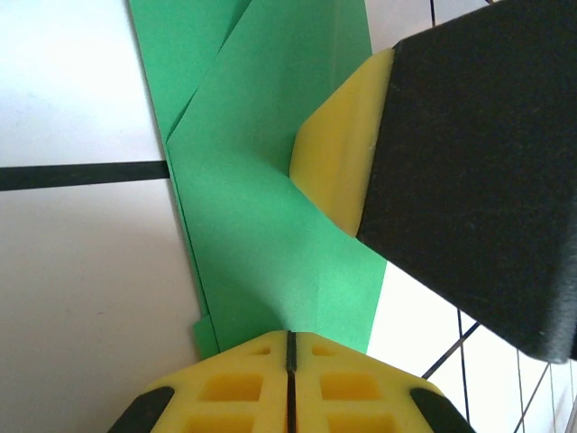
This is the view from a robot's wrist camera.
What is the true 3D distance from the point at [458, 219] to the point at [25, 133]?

2.9 inches

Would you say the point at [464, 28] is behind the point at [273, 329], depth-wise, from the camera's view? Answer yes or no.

No

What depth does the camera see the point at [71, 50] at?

2.6 inches

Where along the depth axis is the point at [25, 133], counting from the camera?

2.4 inches

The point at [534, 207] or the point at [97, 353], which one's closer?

The point at [534, 207]

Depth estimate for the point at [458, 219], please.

2.2 inches

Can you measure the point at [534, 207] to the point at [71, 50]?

3.3 inches

